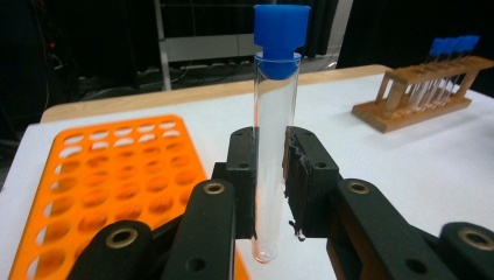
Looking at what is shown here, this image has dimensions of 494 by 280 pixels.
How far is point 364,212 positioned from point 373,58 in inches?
60.19

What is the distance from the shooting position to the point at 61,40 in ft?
5.35

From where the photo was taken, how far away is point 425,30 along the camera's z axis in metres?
1.09

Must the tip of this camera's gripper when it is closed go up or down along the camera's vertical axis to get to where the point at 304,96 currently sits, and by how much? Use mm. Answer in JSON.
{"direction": "up", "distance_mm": 90}

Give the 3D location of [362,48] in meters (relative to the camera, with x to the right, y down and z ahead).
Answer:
(0.653, -0.521, 1.421)

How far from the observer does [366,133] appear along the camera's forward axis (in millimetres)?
377

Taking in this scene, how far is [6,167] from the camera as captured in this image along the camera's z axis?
110.4 cm

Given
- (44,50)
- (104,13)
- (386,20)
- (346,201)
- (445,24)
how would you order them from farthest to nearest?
1. (104,13)
2. (386,20)
3. (44,50)
4. (445,24)
5. (346,201)

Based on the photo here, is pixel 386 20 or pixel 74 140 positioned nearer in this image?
pixel 74 140

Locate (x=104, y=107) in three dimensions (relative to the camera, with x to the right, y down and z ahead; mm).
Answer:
(-244, -56, 430)

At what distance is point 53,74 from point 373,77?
54.57 inches

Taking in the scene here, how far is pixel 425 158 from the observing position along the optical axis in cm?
33.5

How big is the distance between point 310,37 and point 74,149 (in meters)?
2.63

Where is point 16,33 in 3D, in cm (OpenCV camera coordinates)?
(-94.9, -44.3, 103.8)

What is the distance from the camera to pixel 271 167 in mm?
87

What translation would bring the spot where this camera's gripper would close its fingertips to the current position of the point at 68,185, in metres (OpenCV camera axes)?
(-0.149, 0.028, 0.083)

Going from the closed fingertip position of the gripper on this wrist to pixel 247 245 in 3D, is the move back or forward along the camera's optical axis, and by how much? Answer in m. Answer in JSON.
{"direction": "forward", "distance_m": 0.102}

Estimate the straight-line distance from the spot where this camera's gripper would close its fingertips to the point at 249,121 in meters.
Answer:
0.27

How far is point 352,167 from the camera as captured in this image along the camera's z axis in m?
0.31

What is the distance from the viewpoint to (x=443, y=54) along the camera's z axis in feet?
1.23

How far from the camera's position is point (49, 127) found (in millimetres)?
340

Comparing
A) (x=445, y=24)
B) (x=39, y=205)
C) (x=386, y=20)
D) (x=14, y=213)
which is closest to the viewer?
(x=39, y=205)

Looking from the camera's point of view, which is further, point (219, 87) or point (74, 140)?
point (219, 87)

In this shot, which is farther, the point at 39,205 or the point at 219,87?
the point at 219,87

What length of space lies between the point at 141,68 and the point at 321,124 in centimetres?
200.7

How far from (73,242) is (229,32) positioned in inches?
83.08

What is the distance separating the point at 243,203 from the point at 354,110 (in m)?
0.39
